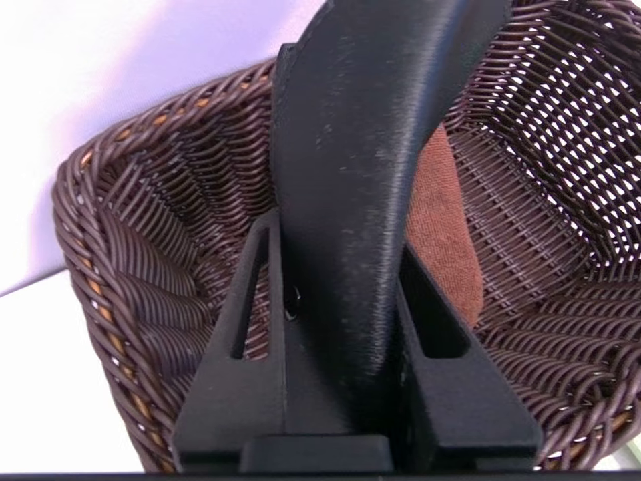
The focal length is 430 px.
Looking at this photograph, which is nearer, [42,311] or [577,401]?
[577,401]

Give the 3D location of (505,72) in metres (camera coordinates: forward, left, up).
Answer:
(0.277, -0.115, 0.105)

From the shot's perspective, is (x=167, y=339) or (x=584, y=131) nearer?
(x=167, y=339)

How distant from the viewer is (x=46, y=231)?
0.739 feet

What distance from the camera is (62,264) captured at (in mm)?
256

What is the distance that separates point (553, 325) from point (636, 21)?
0.162m

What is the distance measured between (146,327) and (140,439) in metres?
0.043

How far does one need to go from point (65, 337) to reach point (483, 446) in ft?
0.828

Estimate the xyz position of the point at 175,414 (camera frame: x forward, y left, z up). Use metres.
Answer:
(0.143, 0.050, -0.060)

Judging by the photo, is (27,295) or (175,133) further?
(27,295)

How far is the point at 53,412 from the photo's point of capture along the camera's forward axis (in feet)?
0.745

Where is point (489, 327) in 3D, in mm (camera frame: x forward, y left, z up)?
(260, -99, -51)

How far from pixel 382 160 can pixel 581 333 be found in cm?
19.1

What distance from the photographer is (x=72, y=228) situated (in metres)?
0.157

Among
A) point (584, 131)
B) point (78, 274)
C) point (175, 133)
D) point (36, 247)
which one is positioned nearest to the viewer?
point (78, 274)

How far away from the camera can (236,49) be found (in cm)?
18.1

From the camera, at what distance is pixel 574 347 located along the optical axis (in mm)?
205

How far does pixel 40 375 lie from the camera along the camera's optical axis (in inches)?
9.20

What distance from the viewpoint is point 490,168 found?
30.2cm

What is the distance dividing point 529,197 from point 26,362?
32.9cm

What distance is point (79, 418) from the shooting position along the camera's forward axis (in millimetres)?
228

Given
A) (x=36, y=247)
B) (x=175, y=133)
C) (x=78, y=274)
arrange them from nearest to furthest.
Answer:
(x=78, y=274)
(x=175, y=133)
(x=36, y=247)

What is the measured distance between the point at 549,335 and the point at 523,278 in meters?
0.051
